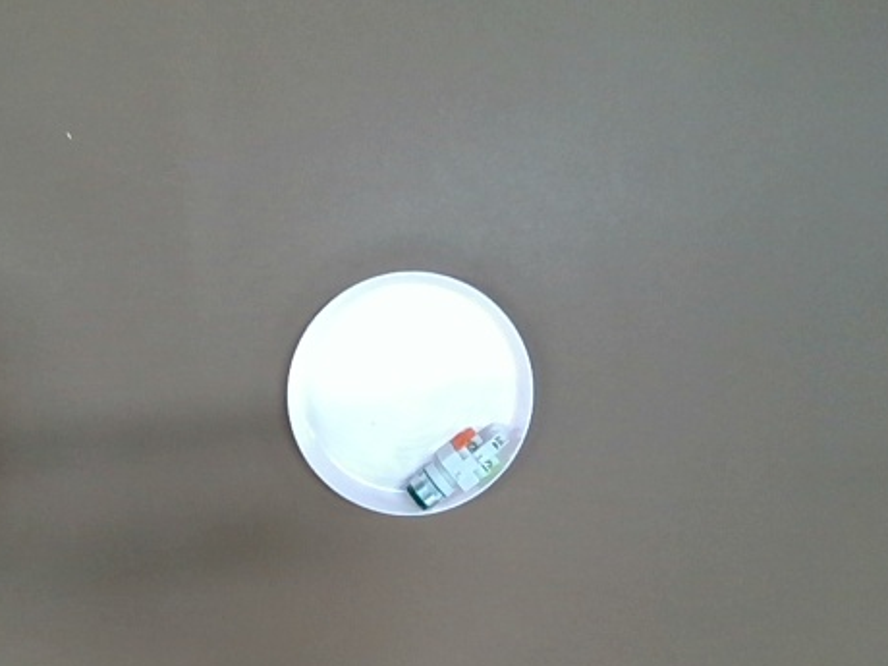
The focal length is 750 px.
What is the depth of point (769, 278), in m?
0.559
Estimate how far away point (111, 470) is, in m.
0.598
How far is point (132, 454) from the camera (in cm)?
59.6
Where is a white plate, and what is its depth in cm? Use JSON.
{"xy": [410, 361], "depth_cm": 57.3}
